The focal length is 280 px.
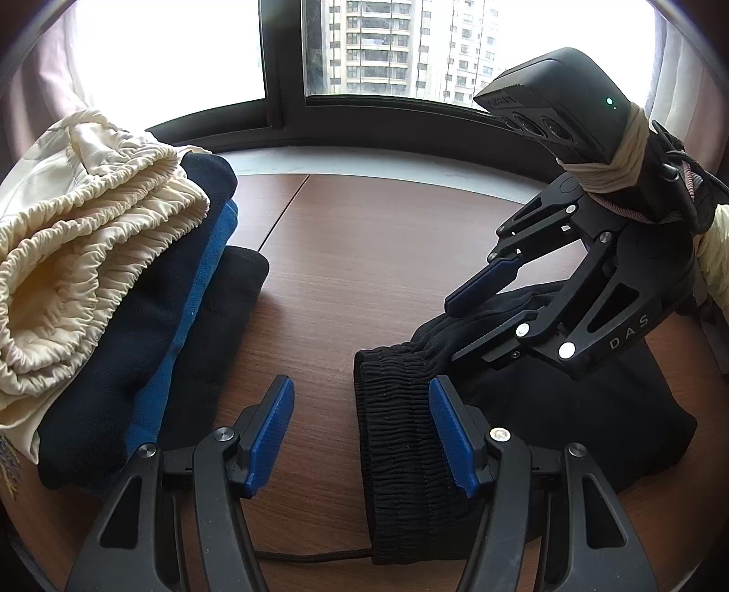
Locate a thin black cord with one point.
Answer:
(310, 558)

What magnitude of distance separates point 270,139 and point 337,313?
15.26 inches

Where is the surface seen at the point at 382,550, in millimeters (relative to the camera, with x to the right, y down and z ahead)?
(10, 120, 101)

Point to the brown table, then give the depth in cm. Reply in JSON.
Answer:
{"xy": [364, 254], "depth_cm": 24.9}

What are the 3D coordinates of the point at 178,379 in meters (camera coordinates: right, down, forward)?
(-0.101, 0.039, 0.128)

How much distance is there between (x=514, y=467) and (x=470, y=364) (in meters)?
0.096

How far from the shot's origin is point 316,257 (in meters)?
0.245

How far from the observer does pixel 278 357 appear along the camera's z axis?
18.6cm

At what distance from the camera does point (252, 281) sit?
186mm

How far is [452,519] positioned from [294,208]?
0.310 m

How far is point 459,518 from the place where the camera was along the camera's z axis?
0.363 feet

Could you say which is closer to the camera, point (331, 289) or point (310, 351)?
point (310, 351)

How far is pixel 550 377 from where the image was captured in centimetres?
15.5

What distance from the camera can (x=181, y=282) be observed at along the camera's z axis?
0.329ft

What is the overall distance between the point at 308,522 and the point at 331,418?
0.220ft

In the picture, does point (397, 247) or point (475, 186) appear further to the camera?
point (475, 186)

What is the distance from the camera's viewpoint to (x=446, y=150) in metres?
0.386

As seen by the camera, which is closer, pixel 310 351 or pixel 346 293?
pixel 310 351

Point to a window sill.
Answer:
(408, 166)

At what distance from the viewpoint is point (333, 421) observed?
16.1 centimetres
